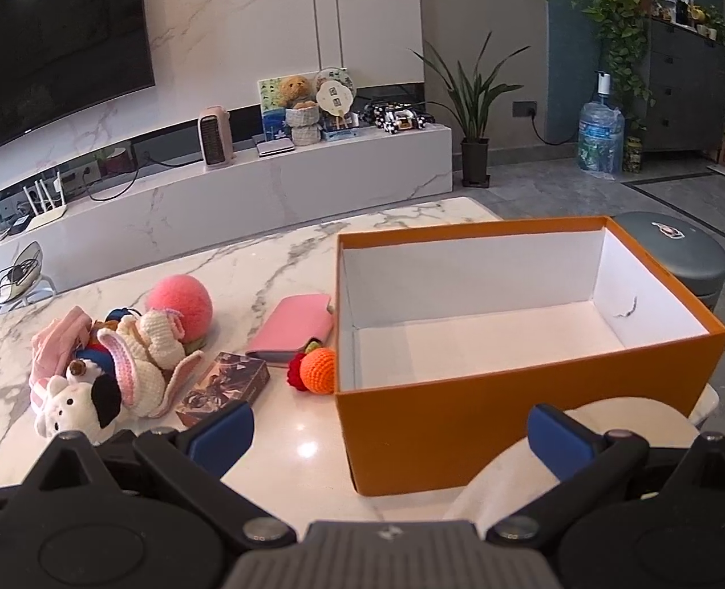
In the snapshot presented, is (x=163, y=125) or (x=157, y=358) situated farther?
(x=163, y=125)

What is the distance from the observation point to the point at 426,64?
6.021ft

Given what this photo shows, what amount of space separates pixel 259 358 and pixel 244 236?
136.9 cm

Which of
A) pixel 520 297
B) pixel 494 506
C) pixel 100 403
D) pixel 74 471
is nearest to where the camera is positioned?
pixel 74 471

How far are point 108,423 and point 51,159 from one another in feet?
5.896

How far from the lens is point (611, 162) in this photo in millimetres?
1993

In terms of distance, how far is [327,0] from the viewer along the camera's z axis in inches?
60.74

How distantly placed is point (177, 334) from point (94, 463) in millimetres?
377

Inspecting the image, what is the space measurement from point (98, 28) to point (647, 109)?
110.95 inches

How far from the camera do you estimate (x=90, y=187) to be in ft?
5.229

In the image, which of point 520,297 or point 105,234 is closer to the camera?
point 520,297

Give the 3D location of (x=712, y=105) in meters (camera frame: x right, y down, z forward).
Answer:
(2.484, -1.401, 2.065)

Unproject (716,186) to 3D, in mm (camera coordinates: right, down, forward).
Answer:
(2218, -710, 1949)

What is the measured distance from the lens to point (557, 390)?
0.245 meters

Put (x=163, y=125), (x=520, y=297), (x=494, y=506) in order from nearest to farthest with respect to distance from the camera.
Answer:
(x=494, y=506) < (x=520, y=297) < (x=163, y=125)

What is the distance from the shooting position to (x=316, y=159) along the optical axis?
1662 mm

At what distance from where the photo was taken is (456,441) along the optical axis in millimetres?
264

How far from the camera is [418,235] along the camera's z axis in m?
0.416

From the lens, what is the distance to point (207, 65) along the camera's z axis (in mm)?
1544

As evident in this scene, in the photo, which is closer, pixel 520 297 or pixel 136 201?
pixel 520 297

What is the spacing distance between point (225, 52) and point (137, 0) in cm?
47.2

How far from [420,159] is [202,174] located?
36.34 inches

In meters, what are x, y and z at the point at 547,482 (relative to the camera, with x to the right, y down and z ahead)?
(0.096, 0.099, 0.193)
